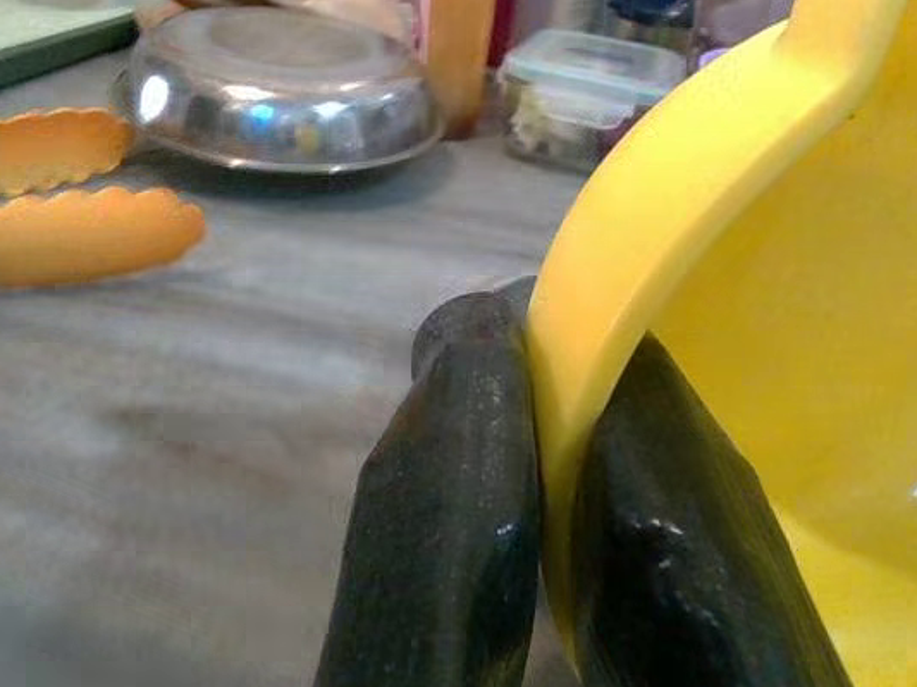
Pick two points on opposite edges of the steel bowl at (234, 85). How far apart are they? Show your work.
Real size ≈ 14.9 cm
Edge pixels: (126, 76), (435, 104)
Size in the image = √((435 − 126)² + (104 − 76)²) = 310 px
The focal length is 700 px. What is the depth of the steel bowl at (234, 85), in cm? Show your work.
Depth = focal length × real size / size in the image = 700 × 14.9 / 310 = 33.6 cm
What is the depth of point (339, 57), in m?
0.345
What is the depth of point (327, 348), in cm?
22.8
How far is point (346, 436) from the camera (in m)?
0.196
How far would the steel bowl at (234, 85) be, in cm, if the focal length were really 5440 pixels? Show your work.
Depth = focal length × real size / size in the image = 5440 × 14.9 / 310 = 261.5 cm
